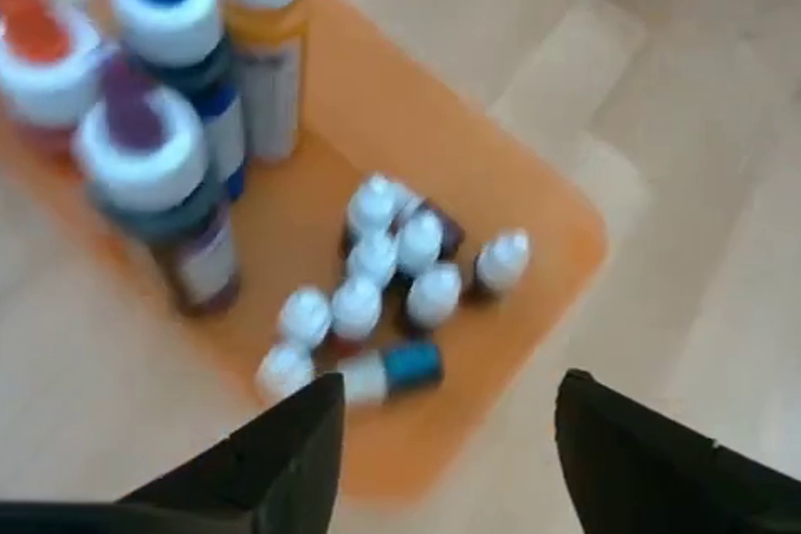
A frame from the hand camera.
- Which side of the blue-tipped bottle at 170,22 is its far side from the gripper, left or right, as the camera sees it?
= left
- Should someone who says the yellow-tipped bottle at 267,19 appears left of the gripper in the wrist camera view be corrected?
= no
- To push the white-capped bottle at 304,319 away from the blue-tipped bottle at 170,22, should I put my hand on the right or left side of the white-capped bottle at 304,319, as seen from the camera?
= left
